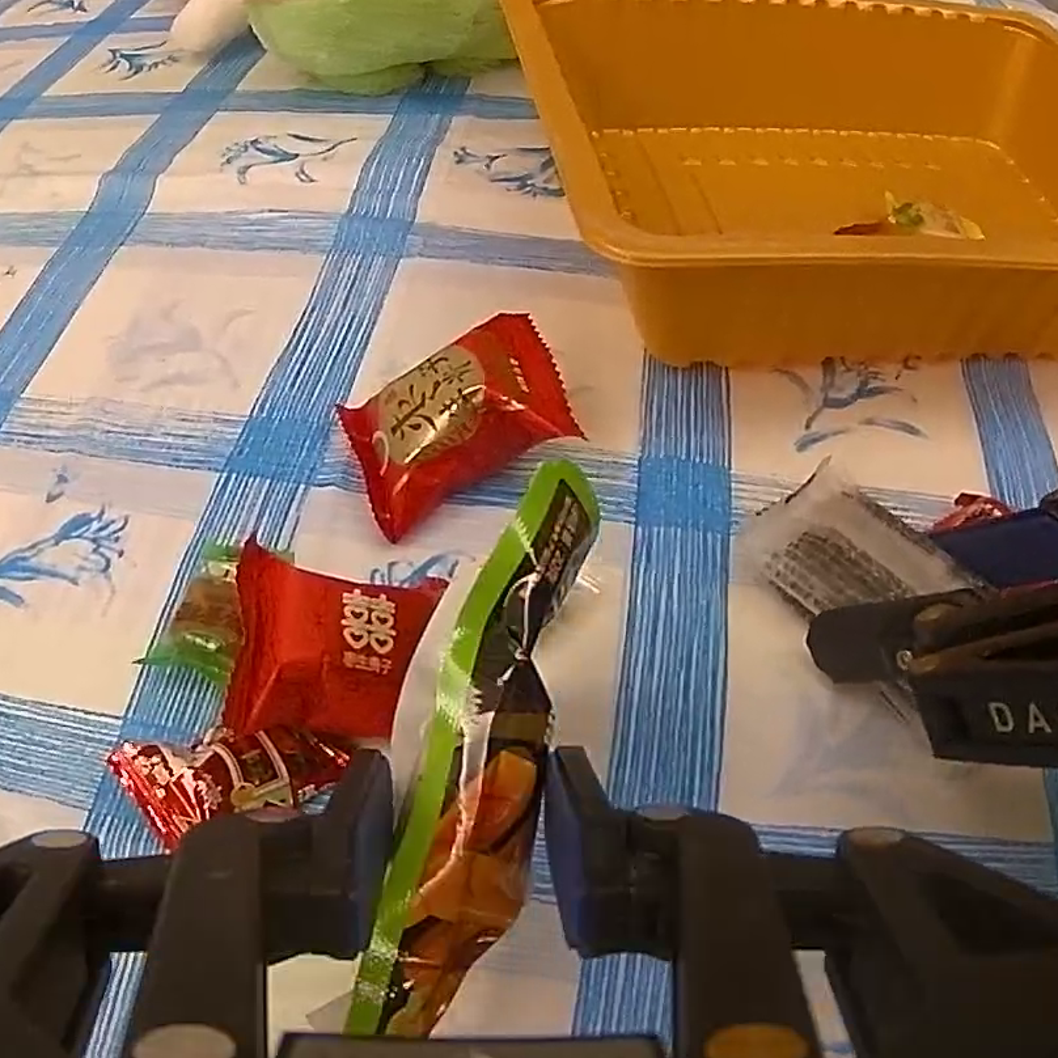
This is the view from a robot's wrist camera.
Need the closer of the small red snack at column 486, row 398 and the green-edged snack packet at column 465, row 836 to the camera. The green-edged snack packet
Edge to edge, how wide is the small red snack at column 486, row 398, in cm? 3.6 centimeters
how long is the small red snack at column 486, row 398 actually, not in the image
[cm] 6.2 centimeters
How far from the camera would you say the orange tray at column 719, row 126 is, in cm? 40.8 centimeters
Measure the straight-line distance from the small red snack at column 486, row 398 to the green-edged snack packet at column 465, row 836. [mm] 142 millimeters
